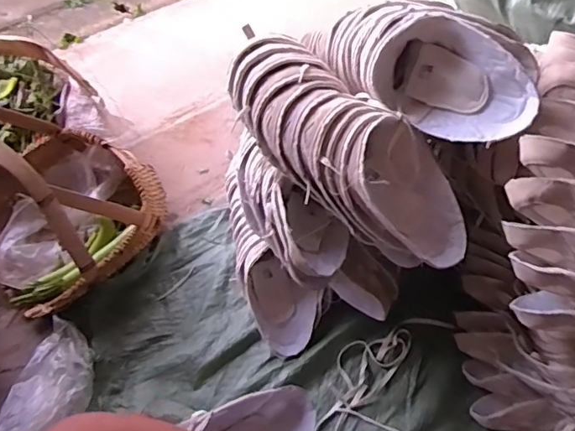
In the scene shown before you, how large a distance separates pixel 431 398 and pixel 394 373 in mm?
82

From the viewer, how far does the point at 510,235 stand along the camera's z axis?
648 millimetres

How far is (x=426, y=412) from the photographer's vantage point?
35.69 inches

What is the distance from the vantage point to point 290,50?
0.812 meters

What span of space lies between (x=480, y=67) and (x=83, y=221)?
928 mm

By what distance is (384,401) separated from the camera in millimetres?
936

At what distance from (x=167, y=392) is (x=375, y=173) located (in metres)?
0.588

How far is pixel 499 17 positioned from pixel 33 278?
1242 mm

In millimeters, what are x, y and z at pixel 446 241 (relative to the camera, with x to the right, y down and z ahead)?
(235, 39, 730)

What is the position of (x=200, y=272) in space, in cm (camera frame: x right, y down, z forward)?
(-19.7, 12.9, 115.7)

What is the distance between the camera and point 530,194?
0.617m

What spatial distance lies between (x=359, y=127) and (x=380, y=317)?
42.6cm

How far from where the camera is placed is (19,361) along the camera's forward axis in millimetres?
1052

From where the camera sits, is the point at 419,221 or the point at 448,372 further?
the point at 448,372

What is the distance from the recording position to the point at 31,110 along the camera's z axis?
51.54 inches

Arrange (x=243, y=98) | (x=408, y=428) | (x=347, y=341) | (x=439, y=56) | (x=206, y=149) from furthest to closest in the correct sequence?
(x=206, y=149), (x=347, y=341), (x=408, y=428), (x=243, y=98), (x=439, y=56)

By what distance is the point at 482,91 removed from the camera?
2.280 feet

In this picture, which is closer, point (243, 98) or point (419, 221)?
point (419, 221)

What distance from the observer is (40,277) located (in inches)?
44.25

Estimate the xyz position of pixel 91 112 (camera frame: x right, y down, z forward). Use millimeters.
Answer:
(-501, -264, 1314)

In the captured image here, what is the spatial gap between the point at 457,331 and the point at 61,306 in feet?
2.581

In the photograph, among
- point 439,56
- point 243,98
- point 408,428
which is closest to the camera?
point 439,56
